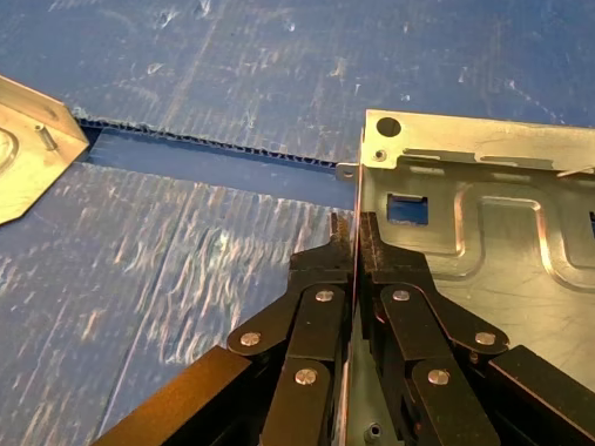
1. Which sits closer to the camera, the point at x=379, y=7 or the point at x=576, y=301, in this frame? Answer in a sentence.
Between the point at x=379, y=7 and the point at x=576, y=301, the one that comes first in depth is the point at x=576, y=301.
2. The point at x=478, y=80 — depth? Report lengths in mm. Answer in a sentence.
Relative to the camera, the point at x=478, y=80 sits at a depth of 228mm.
3. How far off is the point at x=224, y=4 from whoever took this picture? Report lengths in mm. Answer in a sentence.
The estimated depth of the point at x=224, y=4 from the camera is 252mm.
4. Quick one: depth of the point at x=167, y=376? Report lengths in mm. Answer in a sentence.
From the lens, the point at x=167, y=376 is about 156mm away.
5. What's the straight distance from the point at x=478, y=80 over to the point at x=576, y=301? Report lengths in mm. Answer in a sentence.
The actual distance between the point at x=478, y=80 and the point at x=576, y=301 is close to 111mm.
